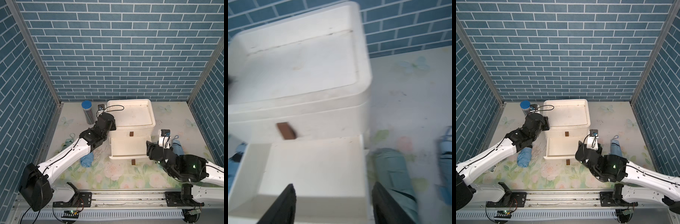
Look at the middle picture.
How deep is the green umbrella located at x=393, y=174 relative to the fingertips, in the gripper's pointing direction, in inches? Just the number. 5.4
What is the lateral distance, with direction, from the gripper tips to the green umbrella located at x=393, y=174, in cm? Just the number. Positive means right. +14.1
